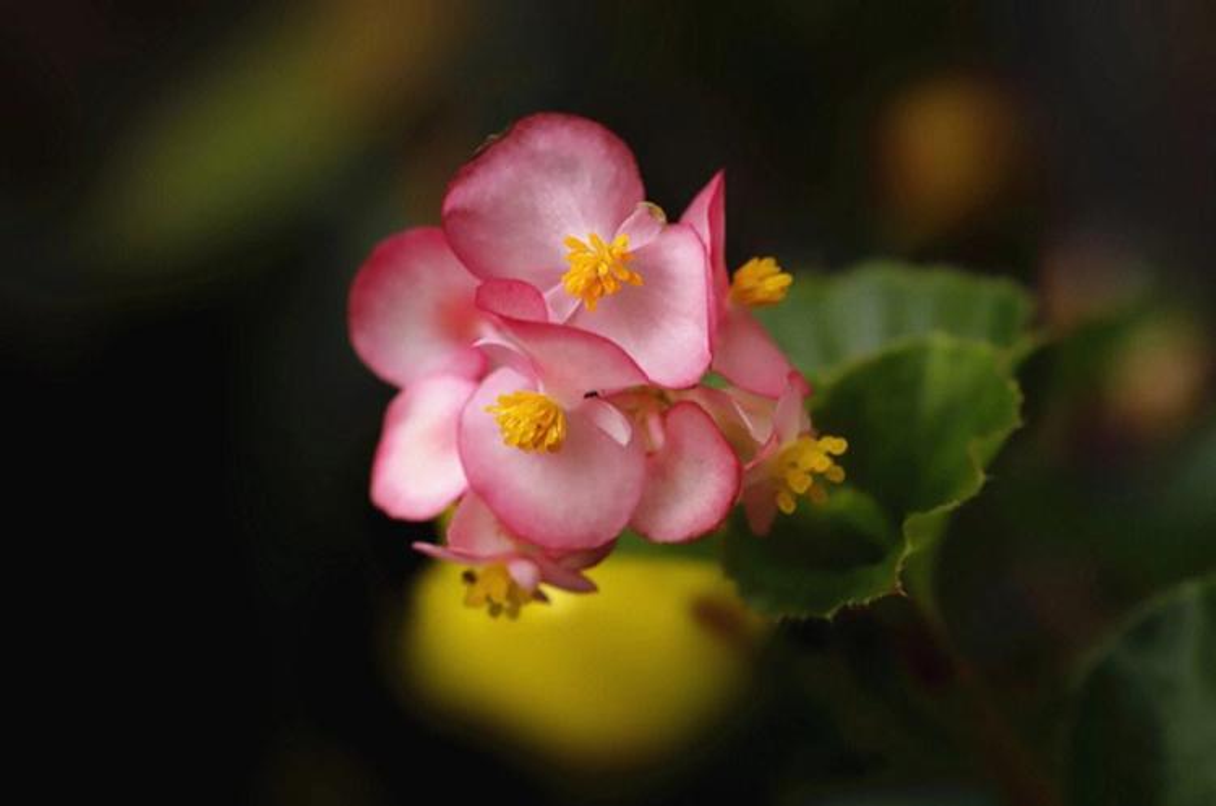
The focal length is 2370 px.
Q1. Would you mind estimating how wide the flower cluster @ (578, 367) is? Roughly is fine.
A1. Approximately 4cm.

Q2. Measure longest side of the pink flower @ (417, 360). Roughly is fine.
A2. Approximately 3cm.

